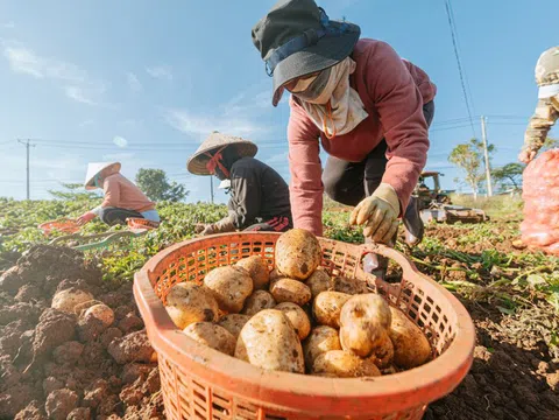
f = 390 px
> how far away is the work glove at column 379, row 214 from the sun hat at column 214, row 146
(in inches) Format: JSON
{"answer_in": 64.7}
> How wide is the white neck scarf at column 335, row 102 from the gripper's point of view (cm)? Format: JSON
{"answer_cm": 25.5}
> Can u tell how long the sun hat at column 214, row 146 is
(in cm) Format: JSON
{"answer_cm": 44.4}
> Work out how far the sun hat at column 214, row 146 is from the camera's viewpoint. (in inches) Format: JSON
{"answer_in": 95.9}
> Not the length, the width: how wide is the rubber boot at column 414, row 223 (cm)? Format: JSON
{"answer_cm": 8.4}
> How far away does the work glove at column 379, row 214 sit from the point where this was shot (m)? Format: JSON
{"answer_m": 0.984}
